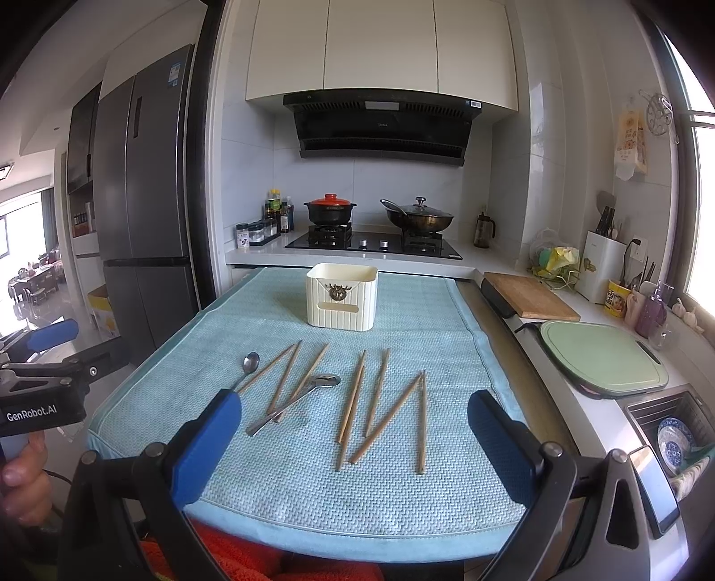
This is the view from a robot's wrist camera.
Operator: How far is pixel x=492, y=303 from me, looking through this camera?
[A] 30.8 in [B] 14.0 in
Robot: A
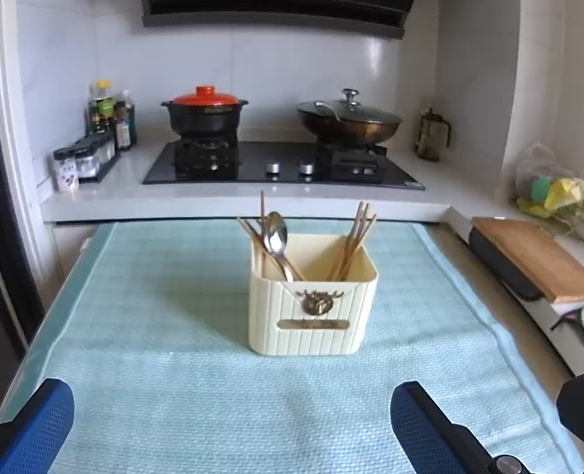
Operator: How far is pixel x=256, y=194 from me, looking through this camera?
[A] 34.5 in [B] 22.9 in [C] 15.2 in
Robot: A
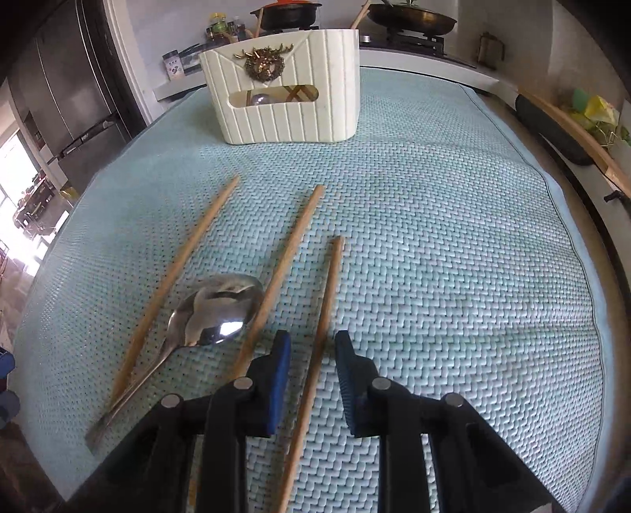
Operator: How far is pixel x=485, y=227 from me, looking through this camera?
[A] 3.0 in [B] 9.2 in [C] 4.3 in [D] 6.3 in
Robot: D
